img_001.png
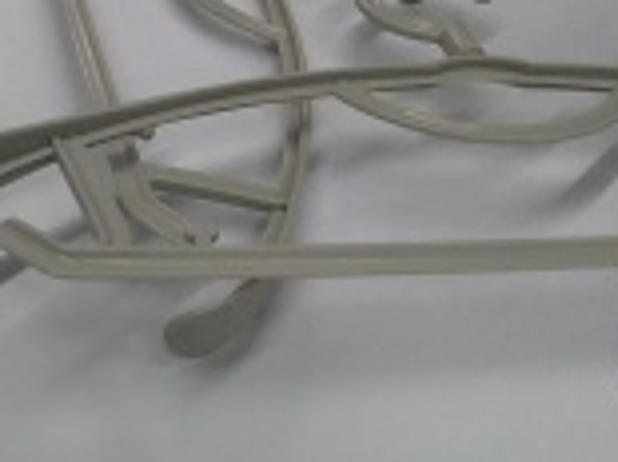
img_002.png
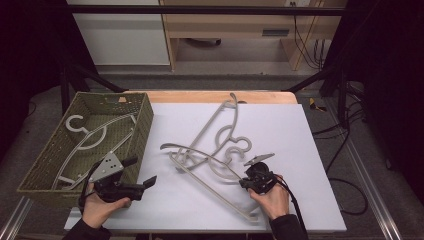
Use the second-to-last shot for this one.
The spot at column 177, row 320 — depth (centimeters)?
25.0
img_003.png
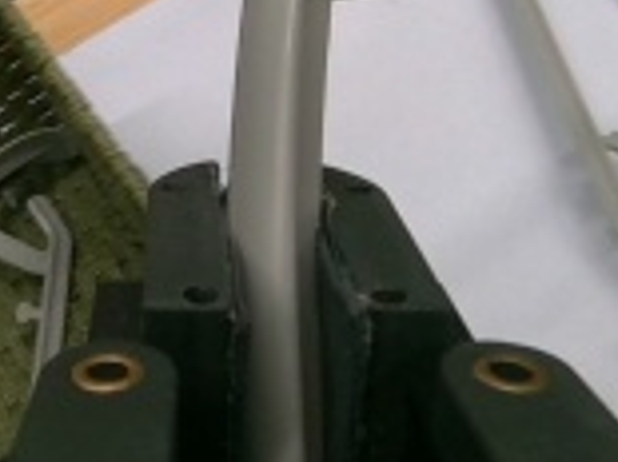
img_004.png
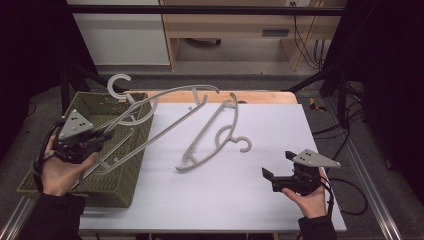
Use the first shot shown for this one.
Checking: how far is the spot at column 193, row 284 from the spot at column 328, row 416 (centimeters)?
6.1
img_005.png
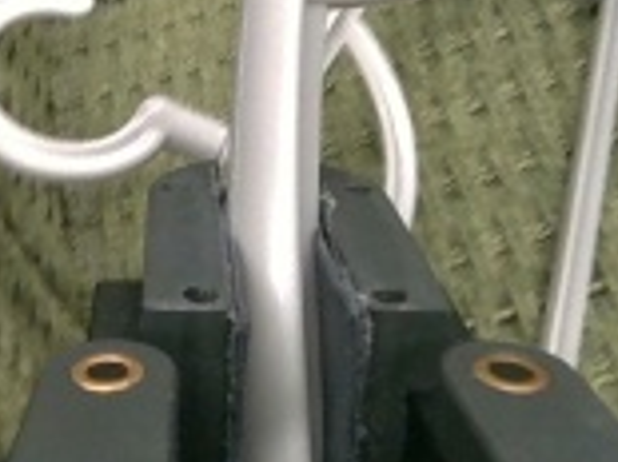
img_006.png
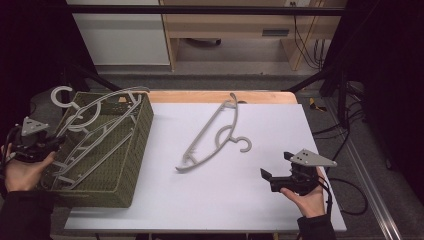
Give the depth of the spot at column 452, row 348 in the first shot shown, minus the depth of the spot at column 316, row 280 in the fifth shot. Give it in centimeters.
18.4
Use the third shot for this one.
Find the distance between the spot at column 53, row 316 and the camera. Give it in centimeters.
35.2
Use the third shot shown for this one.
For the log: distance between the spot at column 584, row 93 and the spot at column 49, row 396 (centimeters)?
37.5
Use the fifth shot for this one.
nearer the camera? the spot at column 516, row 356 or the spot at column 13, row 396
spot at column 516, row 356
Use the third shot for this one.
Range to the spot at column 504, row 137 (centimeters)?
39.8
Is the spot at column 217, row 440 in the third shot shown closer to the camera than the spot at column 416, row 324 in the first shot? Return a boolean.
true
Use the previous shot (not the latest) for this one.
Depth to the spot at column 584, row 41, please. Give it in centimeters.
30.8
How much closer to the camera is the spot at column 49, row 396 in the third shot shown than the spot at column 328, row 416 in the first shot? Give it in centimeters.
18.7
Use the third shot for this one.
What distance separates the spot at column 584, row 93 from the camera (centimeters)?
40.7
